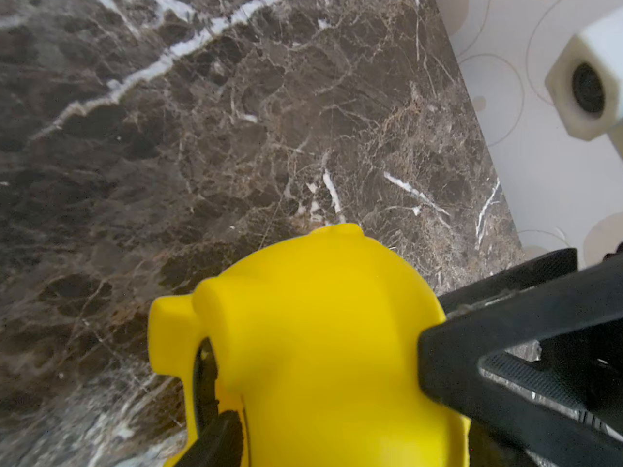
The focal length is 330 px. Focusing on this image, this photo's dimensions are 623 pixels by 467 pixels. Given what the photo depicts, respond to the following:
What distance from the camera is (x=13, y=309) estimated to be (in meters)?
0.121

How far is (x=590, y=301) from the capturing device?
64 millimetres

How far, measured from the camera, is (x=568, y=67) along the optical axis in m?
0.111

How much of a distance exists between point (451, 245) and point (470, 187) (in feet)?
0.238

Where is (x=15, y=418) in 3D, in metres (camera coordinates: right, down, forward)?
(-0.095, 0.056, 0.117)

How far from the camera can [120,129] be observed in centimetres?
14.8

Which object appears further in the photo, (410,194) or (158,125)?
(410,194)

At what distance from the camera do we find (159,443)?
136 millimetres

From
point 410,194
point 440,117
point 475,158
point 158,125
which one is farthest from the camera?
point 475,158

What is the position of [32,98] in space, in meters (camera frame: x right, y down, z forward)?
(-0.100, -0.046, 0.134)

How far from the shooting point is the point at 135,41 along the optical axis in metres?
0.158

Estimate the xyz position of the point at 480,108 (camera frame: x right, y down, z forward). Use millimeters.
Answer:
(216, -149, 395)

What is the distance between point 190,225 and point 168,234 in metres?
0.010

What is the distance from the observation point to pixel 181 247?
0.153 meters

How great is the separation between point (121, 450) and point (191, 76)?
15.3 centimetres

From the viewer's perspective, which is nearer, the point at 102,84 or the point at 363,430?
the point at 363,430

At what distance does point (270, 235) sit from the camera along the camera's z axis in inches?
7.00

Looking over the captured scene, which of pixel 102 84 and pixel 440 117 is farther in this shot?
pixel 440 117

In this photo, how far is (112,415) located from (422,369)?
117mm

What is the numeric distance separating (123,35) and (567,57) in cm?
18.1

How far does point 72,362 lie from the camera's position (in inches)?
4.99

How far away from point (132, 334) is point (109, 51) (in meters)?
0.110

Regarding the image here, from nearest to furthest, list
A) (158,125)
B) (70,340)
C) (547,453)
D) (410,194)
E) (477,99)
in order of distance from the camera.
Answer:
(547,453)
(70,340)
(158,125)
(410,194)
(477,99)
